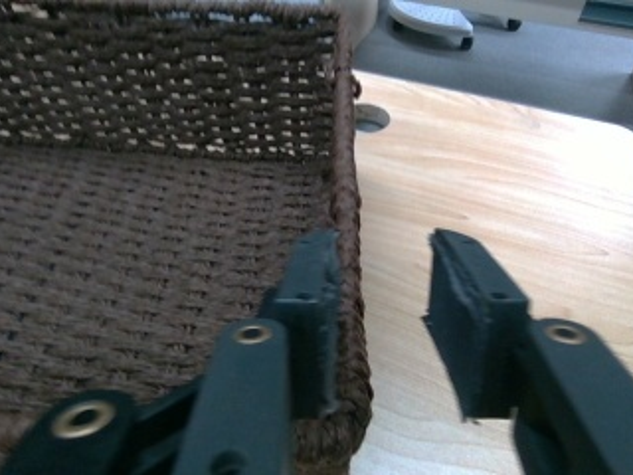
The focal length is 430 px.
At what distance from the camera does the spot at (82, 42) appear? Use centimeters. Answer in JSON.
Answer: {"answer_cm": 29.5}
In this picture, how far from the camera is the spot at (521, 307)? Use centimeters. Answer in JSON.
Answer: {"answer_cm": 7.3}
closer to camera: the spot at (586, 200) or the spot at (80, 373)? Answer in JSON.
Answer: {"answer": "spot at (80, 373)"}
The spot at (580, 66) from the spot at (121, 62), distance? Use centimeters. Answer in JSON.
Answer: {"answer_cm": 187.3}
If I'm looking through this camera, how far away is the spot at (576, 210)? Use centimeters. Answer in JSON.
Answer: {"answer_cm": 30.9}
